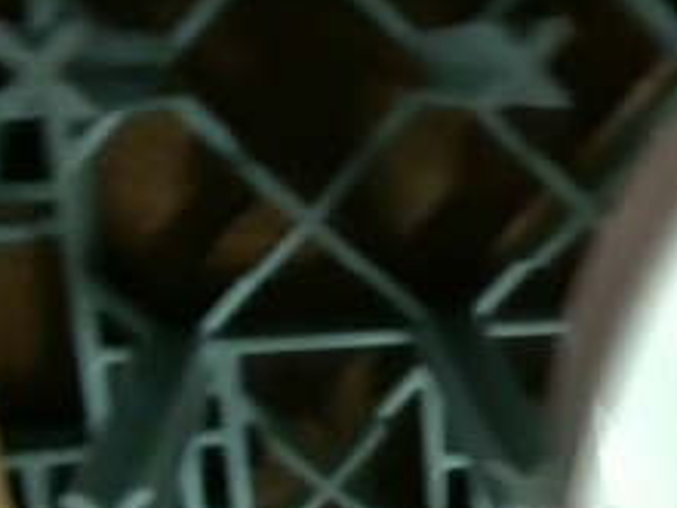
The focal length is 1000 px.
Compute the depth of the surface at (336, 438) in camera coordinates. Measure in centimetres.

approx. 21.1 centimetres

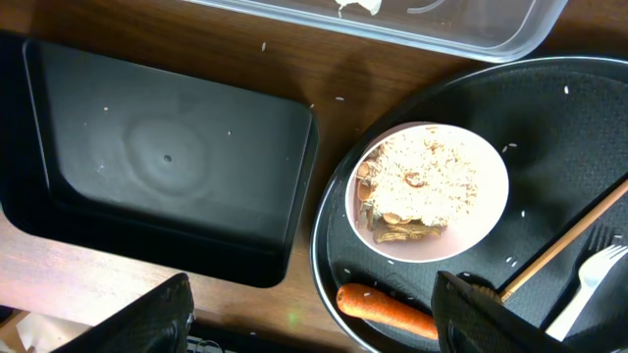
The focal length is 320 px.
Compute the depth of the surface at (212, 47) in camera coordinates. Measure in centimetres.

approx. 25.3 centimetres

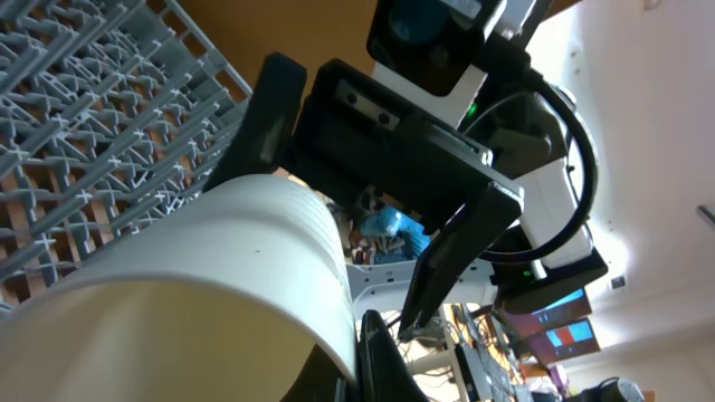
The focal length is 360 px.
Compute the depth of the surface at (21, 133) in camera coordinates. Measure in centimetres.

approx. 36.7 centimetres

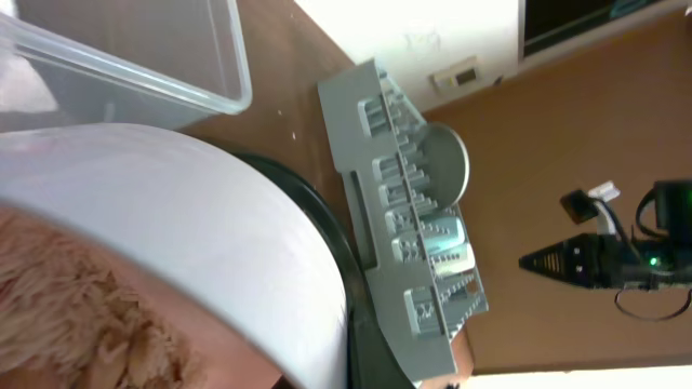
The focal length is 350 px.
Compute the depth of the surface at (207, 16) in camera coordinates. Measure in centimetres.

approx. 21.4 centimetres

